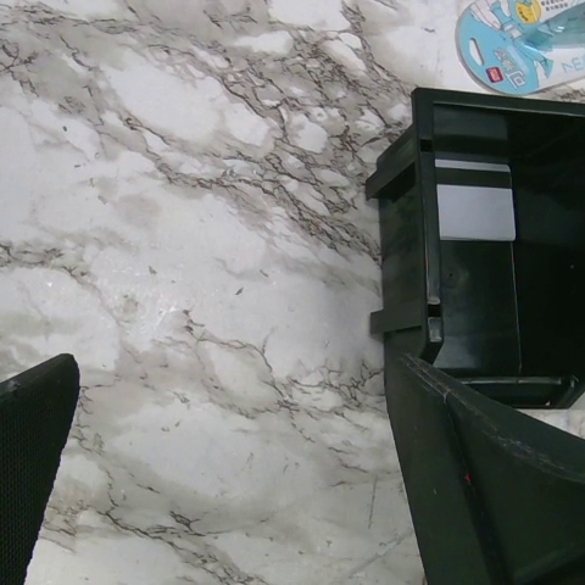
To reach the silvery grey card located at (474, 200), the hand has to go right.
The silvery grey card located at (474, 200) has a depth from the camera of 36.3 cm.
